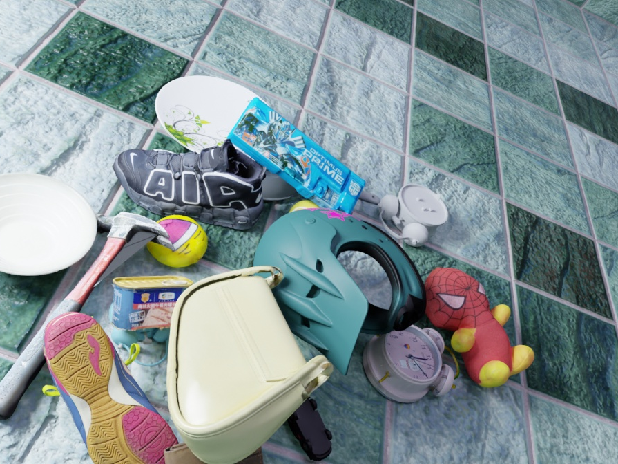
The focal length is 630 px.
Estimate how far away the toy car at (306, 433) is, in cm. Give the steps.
Opposite edges: (300, 405), (326, 458)
Physical size ≈ 7.8 cm
Size in the image = √((326 − 300)² + (458 − 405)²) = 59 px
Depth = focal length × physical size ÷ size in the image = 630 × 7.8 ÷ 59 = 83.3 cm
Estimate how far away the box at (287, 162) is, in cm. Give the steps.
Opposite edges: (240, 116), (354, 205)
Physical size ≈ 24.9 cm
Size in the image = √((354 − 240)² + (205 − 116)²) = 145 px
Depth = focal length × physical size ÷ size in the image = 630 × 24.9 ÷ 145 = 108.2 cm
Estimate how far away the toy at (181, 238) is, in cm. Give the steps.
Opposite edges: (147, 244), (207, 244)
Physical size ≈ 9.3 cm
Size in the image = 207 − 147 = 60 px
Depth = focal length × physical size ÷ size in the image = 630 × 9.3 ÷ 60 = 97.7 cm
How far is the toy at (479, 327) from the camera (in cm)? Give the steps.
Opposite edges: (437, 267), (513, 375)
Physical size ≈ 22.0 cm
Size in the image = √((513 − 437)² + (375 − 267)²) = 132 px
Depth = focal length × physical size ÷ size in the image = 630 × 22.0 ÷ 132 = 105.0 cm
